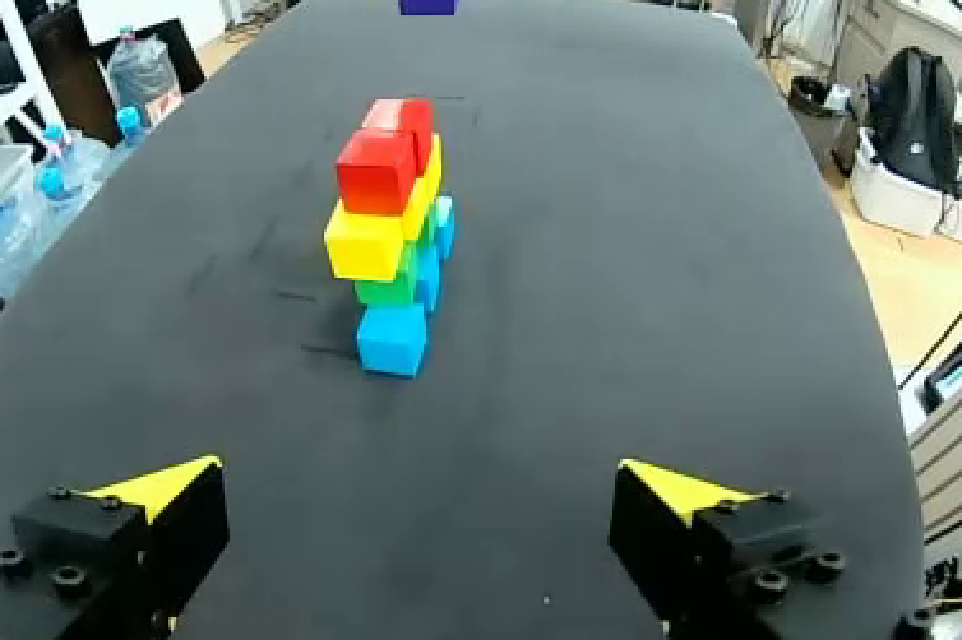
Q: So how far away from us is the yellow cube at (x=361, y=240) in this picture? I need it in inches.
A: 9.9 inches.
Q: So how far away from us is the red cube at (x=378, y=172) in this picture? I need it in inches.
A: 9.5 inches.
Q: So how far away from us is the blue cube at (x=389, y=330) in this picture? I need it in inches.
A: 11.2 inches.
